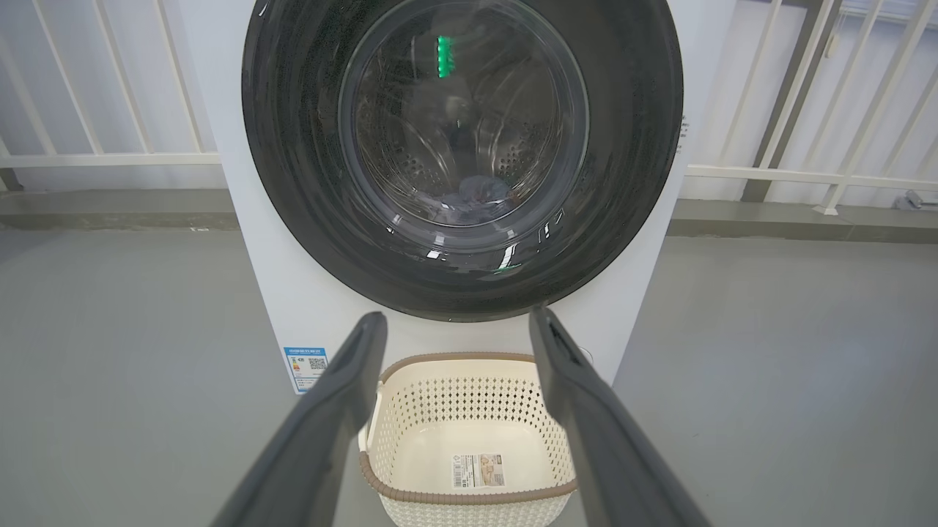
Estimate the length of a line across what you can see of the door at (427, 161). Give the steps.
Physical span ≈ 47.2 cm
Edge pixels: (254, 161), (673, 161)
Apparent span = 673 - 254 = 419 px
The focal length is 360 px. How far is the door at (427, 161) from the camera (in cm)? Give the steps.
Distance from the camera = focal length · physical span / apparent span = 360 · 47.2 / 419 = 40.6 cm
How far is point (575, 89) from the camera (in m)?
0.40
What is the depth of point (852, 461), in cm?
54.8
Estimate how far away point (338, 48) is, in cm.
37.2
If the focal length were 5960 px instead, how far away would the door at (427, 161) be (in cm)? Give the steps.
Distance from the camera = focal length · physical span / apparent span = 5960 · 47.2 / 419 = 671.4 cm
